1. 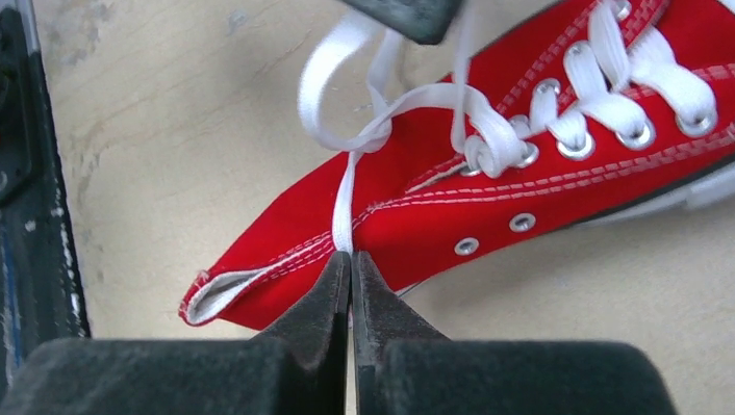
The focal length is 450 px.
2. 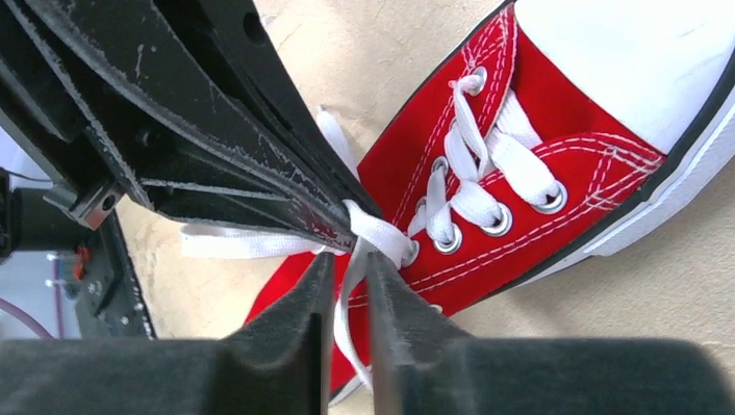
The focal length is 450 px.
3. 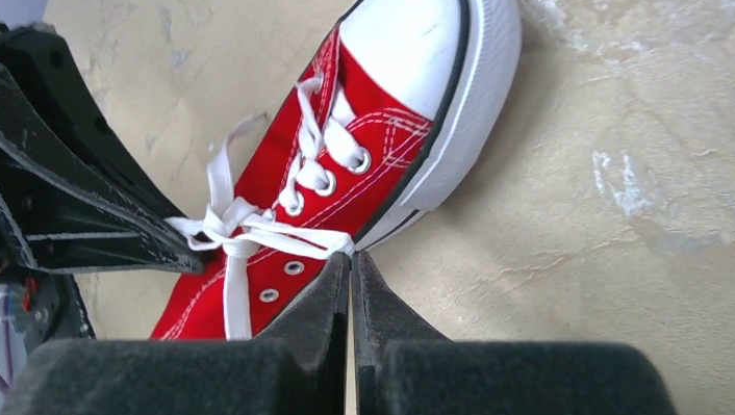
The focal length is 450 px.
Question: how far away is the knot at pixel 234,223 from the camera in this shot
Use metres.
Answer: 0.185 metres.

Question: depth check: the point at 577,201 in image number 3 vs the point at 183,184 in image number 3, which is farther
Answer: The point at 183,184 in image number 3.

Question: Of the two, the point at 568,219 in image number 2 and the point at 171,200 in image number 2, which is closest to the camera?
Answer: The point at 568,219 in image number 2.

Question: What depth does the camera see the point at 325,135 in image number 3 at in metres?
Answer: 0.175 metres.

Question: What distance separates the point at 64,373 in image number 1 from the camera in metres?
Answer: 0.032 metres.

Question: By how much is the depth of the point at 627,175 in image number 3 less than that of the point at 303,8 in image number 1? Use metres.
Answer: 0.112 metres.

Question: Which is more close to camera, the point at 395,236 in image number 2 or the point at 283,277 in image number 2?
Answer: The point at 395,236 in image number 2.

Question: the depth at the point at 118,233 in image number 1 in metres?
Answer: 0.290 metres.

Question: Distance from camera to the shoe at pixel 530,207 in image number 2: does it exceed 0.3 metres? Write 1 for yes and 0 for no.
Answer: 0

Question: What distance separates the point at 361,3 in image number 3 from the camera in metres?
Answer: 0.178 metres.

